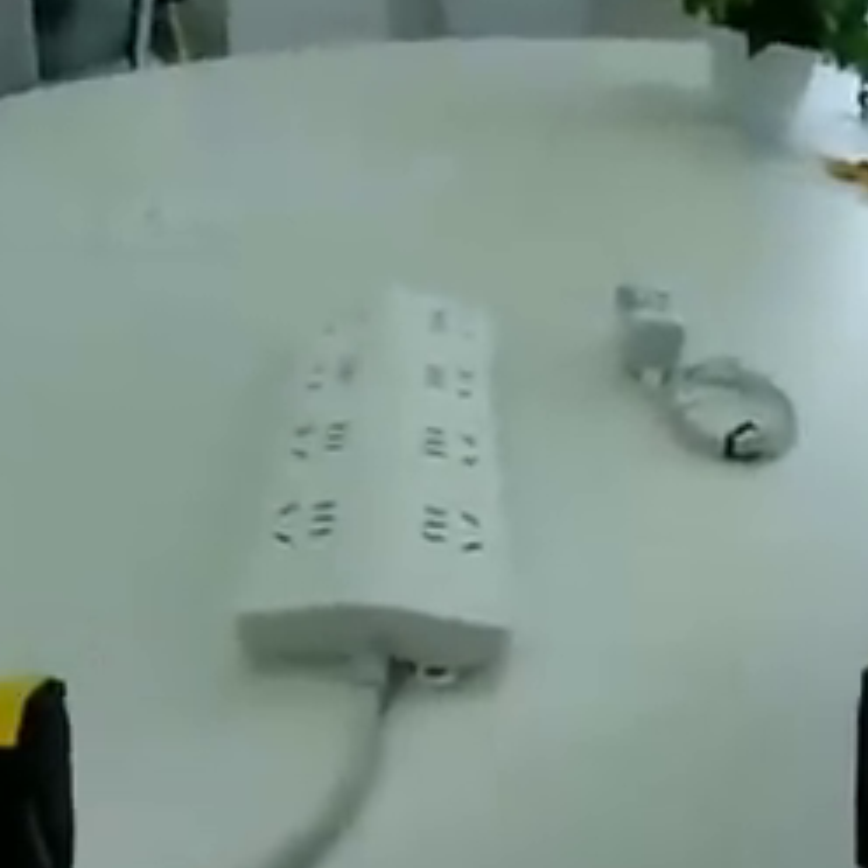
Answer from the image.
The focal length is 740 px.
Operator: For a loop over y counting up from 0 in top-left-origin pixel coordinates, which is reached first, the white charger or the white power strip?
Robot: The white charger
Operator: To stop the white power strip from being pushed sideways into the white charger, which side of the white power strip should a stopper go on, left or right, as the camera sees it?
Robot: Right
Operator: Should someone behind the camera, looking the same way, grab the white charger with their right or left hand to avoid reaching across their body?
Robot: Right
